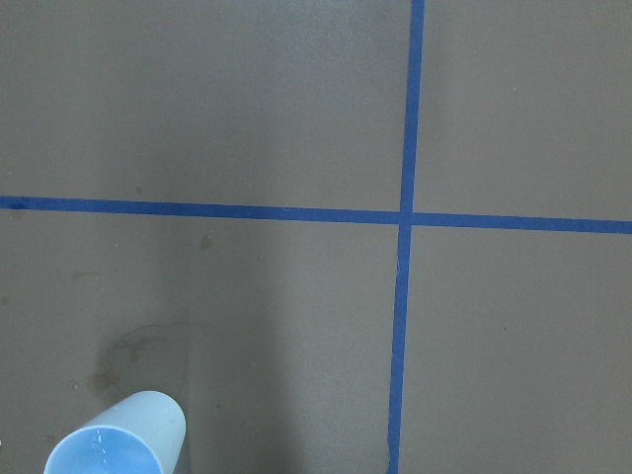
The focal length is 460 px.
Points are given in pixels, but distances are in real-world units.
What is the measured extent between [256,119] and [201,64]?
58mm

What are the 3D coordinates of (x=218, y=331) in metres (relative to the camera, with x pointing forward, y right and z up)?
(0.360, -0.077, -0.076)

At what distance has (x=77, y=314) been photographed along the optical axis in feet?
1.180

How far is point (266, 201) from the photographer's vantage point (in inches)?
13.91

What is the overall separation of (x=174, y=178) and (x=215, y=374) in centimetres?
15.8

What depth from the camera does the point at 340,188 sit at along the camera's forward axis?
0.352 meters

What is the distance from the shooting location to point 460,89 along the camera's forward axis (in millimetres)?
347

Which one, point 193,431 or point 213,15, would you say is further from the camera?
point 193,431

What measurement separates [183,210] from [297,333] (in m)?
0.131

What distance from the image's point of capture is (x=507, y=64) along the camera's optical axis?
34.5 cm

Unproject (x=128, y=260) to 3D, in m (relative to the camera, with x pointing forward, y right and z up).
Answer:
(0.357, -0.147, -0.020)

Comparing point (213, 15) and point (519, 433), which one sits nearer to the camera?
point (213, 15)

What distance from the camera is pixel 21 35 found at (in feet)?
1.132

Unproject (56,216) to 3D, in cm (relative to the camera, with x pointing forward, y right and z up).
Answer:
(35.4, -20.2, 1.4)

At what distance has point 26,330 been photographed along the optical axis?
0.361 meters

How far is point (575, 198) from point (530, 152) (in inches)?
1.99

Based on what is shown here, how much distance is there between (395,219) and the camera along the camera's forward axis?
1.162 ft

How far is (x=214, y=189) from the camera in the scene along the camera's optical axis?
0.353 meters

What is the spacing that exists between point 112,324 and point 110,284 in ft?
0.104

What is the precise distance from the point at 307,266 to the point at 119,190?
157 mm
